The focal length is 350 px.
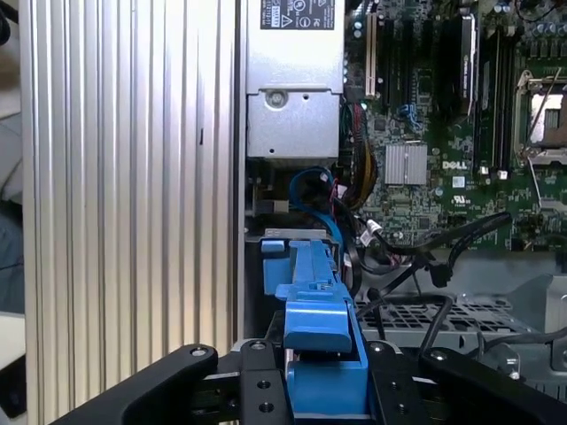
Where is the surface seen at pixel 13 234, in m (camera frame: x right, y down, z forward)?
(-0.522, 0.035, 0.668)

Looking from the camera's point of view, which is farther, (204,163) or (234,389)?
(204,163)

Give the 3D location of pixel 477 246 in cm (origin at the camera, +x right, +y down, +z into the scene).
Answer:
(21.4, 3.3, 38.3)

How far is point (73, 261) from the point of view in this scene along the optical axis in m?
0.42

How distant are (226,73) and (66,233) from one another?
10.53 inches

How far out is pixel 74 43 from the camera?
1.314 ft

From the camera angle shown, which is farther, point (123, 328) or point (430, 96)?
point (123, 328)

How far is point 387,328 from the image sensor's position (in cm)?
31.8

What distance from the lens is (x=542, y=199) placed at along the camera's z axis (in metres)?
0.37

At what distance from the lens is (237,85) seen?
0.24 metres

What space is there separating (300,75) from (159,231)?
260mm

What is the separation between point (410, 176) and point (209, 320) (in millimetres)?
281

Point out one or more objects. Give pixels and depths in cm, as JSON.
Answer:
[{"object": "perforated cage", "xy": [416, 314], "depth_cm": 35.3}, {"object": "blue carrier", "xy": [319, 341], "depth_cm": 10.3}]

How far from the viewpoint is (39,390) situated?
0.43m

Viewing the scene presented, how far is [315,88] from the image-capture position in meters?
0.23

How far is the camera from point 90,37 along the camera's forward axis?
400mm

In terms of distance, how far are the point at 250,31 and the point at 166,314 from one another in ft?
1.06

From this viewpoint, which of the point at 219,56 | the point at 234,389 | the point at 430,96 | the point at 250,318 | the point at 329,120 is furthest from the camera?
the point at 219,56
